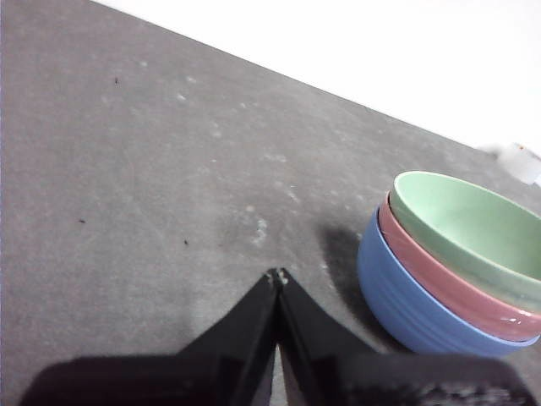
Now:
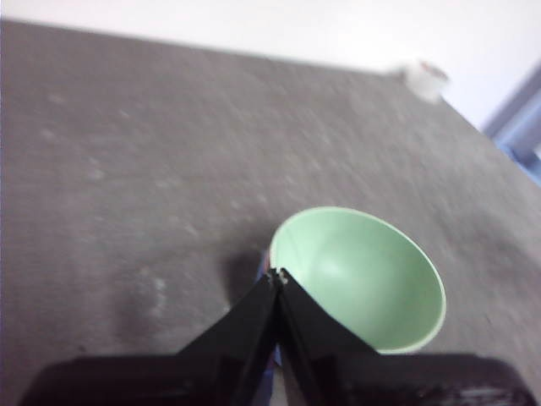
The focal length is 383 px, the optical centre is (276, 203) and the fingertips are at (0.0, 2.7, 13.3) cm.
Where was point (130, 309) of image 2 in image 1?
[233, 231]
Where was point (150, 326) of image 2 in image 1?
[250, 250]
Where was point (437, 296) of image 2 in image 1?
out of view
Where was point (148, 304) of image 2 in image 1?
[249, 233]
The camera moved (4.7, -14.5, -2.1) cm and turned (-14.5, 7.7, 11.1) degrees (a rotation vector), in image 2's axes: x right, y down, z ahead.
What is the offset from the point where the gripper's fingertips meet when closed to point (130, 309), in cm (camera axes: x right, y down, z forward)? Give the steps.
Same point in image 1: (233, 231)
Lens distortion: small
With the camera's turn undone = (233, 231) rotated by (14.5, -7.7, -11.1) degrees = (176, 147)
Disparity in y = 147 - 309 = -162 px
Pixels from centre = 147 - 203 = -56 px
Depth = (focal length * move down - pixels from centre * move ahead) / disparity = (383 * (-14.5) - (-56) * (-2.1)) / (-162) = (-5553.5 - 117.6) / (-162) = -5671.1 / (-162) = 35.0 cm
Right of the camera = (x - centre x) * depth / focal length = (130 - 276) * 35.0 / 383 = -13.3 cm
Down from the camera = (y - centre y) * depth / focal length = (309 - 203) * 35.0 / 383 = 9.7 cm
Offset = (right, down, depth) - fingertips = (-13.3, 9.7, 35.0) - (0.0, 2.7, 13.3) = (-13.3, 7.0, 21.7) cm
Between the fingers? no
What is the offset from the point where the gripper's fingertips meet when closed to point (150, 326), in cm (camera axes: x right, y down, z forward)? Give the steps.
Same point in image 1: (250, 250)
Lens distortion: small
With the camera's turn undone = (250, 250) rotated by (14.5, -7.7, -11.1) degrees = (198, 162)
Disparity in y = 162 - 326 = -164 px
Pixels from centre = 162 - 203 = -41 px
Depth = (focal length * move down - pixels from centre * move ahead) / disparity = (383 * (-14.5) - (-41) * (-2.1)) / (-164) = (-5553.5 - 86.1) / (-164) = -5639.6 / (-164) = 34.4 cm
Right of the camera = (x - centre x) * depth / focal length = (150 - 276) * 34.4 / 383 = -11.3 cm
Down from the camera = (y - centre y) * depth / focal length = (326 - 203) * 34.4 / 383 = 11.0 cm
Offset = (right, down, depth) - fingertips = (-11.3, 11.0, 34.4) - (0.0, 2.7, 13.3) = (-11.3, 8.3, 21.1) cm
Between the fingers? no
